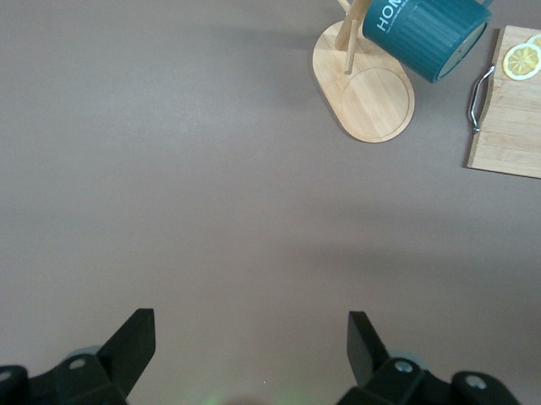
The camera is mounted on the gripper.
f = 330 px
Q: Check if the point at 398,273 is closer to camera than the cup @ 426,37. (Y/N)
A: N
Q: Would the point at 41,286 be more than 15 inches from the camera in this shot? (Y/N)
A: Y
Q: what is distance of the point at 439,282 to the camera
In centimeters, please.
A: 63.4 centimeters
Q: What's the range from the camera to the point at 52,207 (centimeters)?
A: 63.0 centimeters
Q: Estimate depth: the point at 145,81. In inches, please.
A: 23.2 inches
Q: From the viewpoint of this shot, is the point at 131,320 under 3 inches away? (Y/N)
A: N
